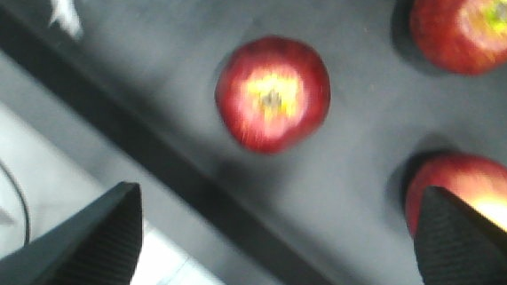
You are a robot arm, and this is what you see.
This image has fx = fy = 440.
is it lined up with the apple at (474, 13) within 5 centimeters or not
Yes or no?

No.

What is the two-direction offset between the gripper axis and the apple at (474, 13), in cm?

Right 11.2 centimeters; up 2.7 centimeters.

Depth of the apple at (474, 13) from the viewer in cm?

26.3 centimeters.

